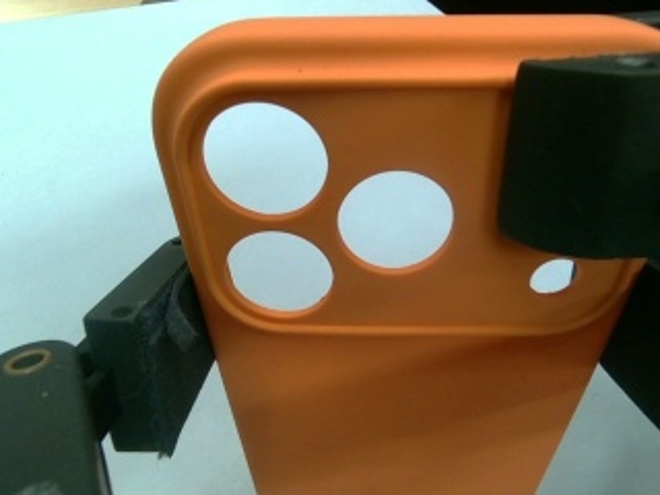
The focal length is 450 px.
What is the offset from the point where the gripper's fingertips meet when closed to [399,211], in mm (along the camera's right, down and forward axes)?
(28, -30, 167)

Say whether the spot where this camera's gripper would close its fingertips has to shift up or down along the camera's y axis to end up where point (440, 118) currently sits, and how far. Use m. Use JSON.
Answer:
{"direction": "up", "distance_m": 0.024}

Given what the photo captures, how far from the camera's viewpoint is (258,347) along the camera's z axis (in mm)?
81

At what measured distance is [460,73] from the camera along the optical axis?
5.3cm

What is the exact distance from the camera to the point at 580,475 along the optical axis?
0.208 metres

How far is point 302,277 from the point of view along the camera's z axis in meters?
0.235

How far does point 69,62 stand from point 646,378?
1.073 feet

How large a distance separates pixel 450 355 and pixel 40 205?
219 mm

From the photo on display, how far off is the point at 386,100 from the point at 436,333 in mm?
39

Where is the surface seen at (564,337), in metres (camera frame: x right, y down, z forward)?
(0.041, 0.016, 0.075)

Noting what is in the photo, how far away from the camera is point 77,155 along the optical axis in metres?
0.243

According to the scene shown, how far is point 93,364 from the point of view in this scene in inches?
2.75

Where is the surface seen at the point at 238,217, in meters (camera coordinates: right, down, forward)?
(-0.014, -0.005, 0.069)

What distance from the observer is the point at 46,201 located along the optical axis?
22.4cm

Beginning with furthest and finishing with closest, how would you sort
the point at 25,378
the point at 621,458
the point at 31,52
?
1. the point at 31,52
2. the point at 621,458
3. the point at 25,378

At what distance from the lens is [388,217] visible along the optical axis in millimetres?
274

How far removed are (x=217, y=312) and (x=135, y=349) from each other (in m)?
0.016

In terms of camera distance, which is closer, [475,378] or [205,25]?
[475,378]

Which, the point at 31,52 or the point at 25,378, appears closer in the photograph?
the point at 25,378

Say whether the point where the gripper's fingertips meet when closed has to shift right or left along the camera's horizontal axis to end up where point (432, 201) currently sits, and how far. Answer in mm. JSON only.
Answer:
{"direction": "right", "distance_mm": 52}

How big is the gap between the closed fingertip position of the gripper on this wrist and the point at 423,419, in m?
0.037

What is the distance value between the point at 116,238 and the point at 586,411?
25.6cm

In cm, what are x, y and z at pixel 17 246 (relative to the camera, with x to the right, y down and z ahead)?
(-14.0, 0.0, 20.7)

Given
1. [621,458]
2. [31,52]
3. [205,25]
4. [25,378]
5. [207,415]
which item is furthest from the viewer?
[205,25]

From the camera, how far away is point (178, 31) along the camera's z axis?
12.88 inches

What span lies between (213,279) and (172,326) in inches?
0.40

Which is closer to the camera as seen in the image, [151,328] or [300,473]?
[151,328]
